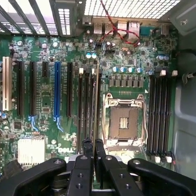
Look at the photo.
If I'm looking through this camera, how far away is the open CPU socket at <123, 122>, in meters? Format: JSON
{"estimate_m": 0.279}
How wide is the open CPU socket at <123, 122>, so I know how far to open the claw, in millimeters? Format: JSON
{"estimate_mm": 76}
